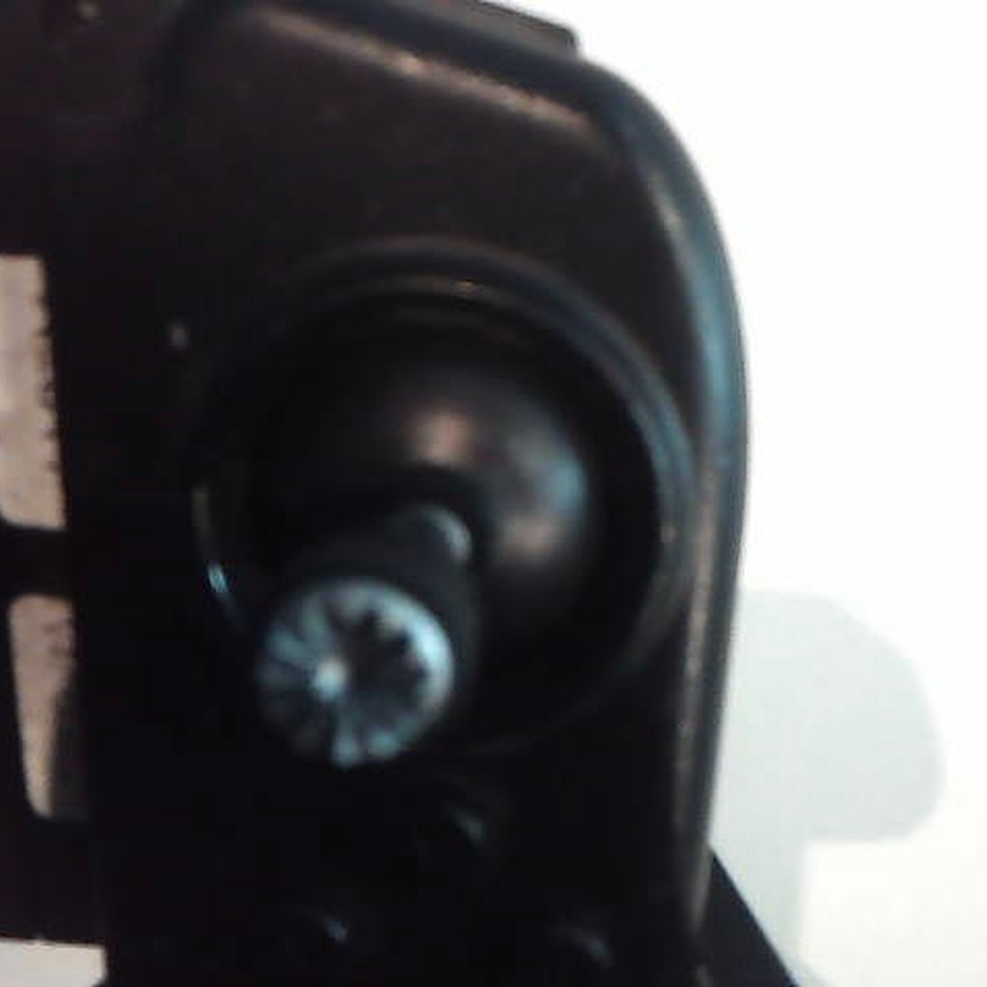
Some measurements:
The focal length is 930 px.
The distance from the gripper fingertips to the thumbstick at (x=360, y=663) is what?
5 cm
